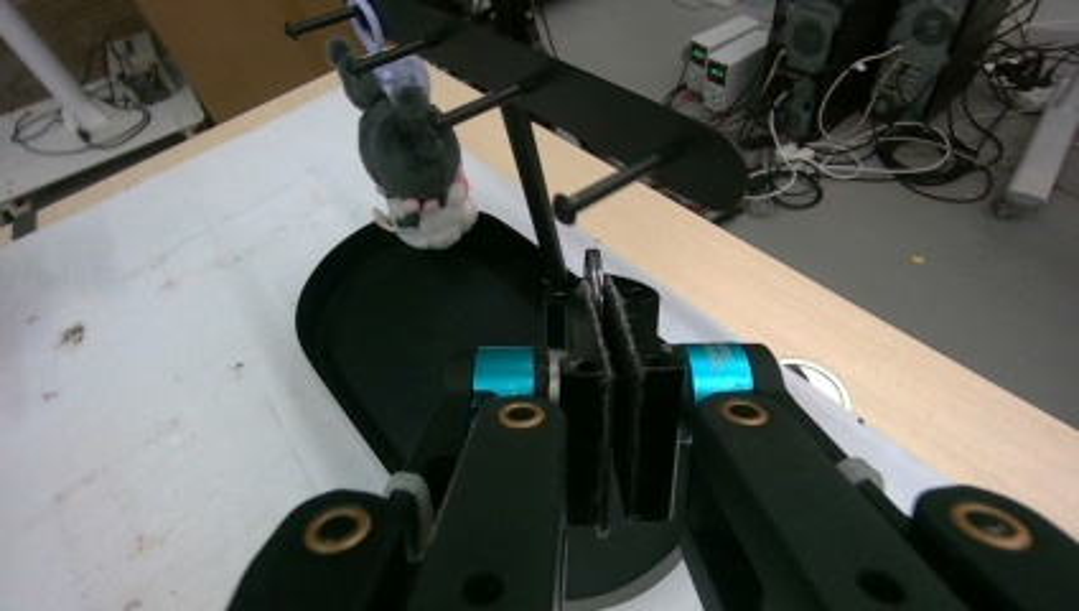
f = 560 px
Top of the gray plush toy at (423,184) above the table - 14.8 cm
